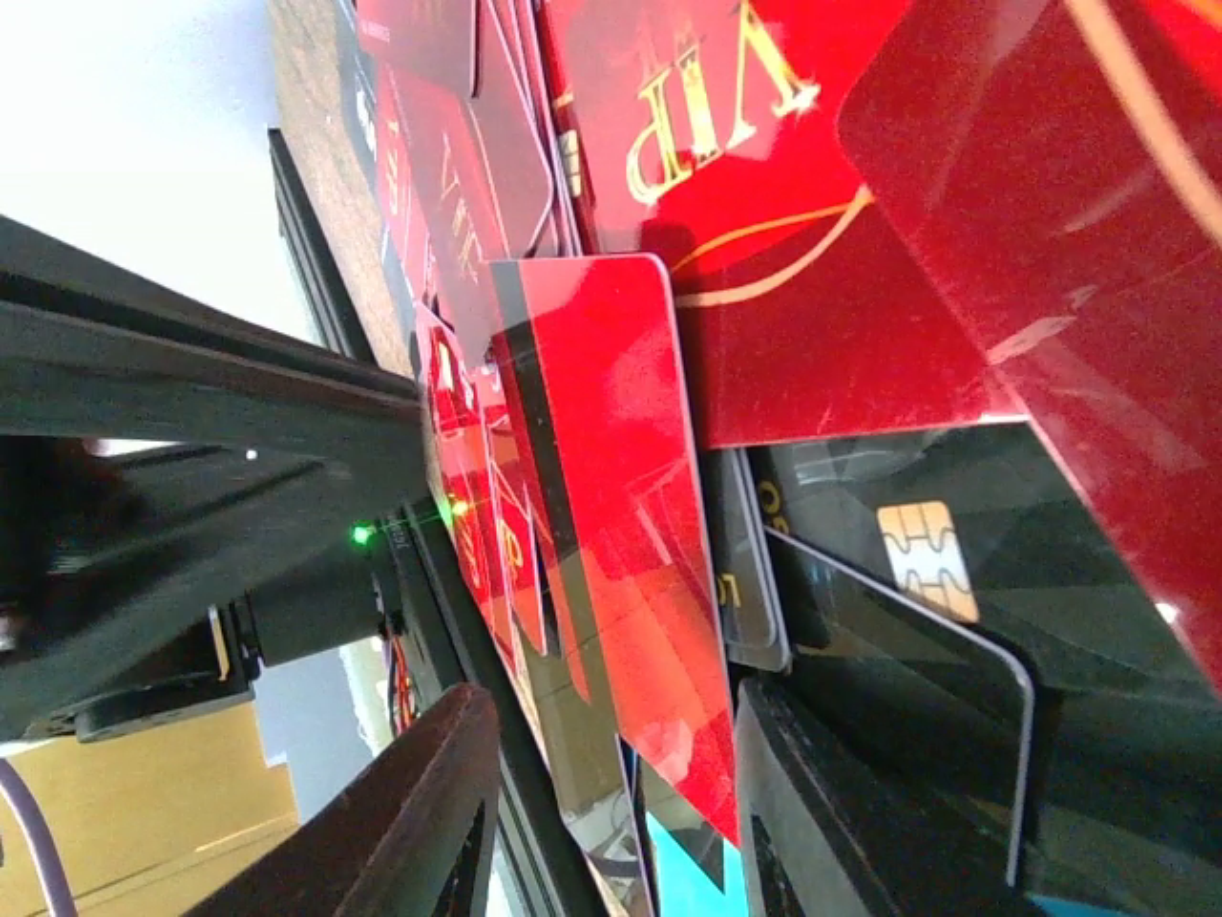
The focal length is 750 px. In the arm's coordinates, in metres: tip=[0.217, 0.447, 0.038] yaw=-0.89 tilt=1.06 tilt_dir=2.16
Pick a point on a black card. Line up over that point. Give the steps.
Black card: pixel (860, 497)
Going straight down, the gripper lands at: (700, 696)
Offset right in the image ≈ 0.022 m
Offset up in the image ≈ 0.038 m
Image right, in the arm's axes = (cos(yaw), sin(yaw)) = (cos(-0.89), sin(-0.89)) = (0.629, -0.777)
Image up, in the arm's axes = (-sin(yaw), cos(yaw)) = (0.777, 0.629)
Move = offset right · image right + offset up · image up = 0.022 · (0.629, -0.777) + 0.038 · (0.777, 0.629) = (0.043, 0.007) m
New position = tip + move = (0.217, 0.447) + (0.043, 0.007) = (0.260, 0.454) m
Length of the move = √(0.043² + 0.007²) = 0.044 m
Lined up already (within 0.02 m)? 0.044 ≥ 0.02, so no
